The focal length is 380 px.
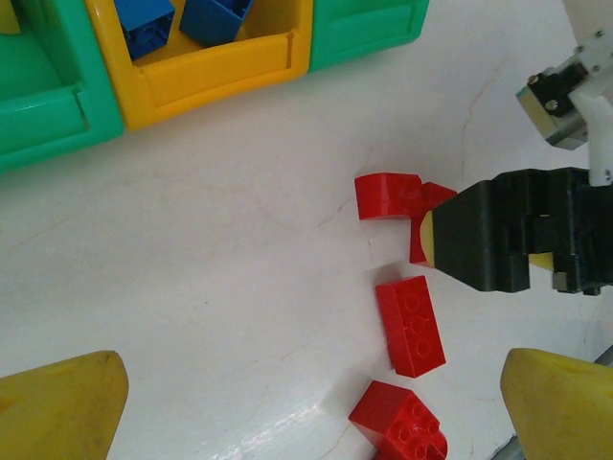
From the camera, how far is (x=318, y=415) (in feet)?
0.78

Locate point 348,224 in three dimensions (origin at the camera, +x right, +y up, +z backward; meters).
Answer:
(0.030, 0.003, -0.273)

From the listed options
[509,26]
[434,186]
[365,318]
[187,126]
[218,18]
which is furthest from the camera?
[509,26]

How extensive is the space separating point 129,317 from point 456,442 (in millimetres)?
252

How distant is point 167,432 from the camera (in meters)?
0.20

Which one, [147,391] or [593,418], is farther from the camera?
[147,391]

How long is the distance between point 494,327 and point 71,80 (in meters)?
0.35

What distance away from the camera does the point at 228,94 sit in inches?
8.38

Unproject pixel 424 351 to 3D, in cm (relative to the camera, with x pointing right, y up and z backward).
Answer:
(8.1, -8.3, -25.7)

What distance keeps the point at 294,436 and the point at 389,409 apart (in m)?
0.06

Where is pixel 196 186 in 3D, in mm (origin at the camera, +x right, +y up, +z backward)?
(-66, 26, -227)

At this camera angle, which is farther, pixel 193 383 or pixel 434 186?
pixel 434 186

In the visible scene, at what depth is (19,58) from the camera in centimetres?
19.2

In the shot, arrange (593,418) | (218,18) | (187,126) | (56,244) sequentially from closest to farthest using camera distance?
(593,418) → (56,244) → (218,18) → (187,126)

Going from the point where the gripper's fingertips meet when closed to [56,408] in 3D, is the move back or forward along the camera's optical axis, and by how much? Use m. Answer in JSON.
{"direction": "back", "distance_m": 0.023}

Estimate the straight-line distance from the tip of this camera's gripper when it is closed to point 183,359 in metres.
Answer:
0.14

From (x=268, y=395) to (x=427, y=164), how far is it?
223mm

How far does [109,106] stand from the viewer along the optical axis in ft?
0.56

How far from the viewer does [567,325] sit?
376mm

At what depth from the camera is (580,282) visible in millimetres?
177

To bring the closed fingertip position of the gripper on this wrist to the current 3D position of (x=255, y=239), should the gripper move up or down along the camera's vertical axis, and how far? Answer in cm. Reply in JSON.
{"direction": "up", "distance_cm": 2.9}

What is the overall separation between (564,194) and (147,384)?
0.23 metres

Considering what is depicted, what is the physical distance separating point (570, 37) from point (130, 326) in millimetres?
613

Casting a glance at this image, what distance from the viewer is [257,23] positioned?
244 millimetres

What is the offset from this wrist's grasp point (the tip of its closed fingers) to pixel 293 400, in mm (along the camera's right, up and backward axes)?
(-10, -70, -137)

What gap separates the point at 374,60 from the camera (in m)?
0.32

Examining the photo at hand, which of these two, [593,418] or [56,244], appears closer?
[593,418]
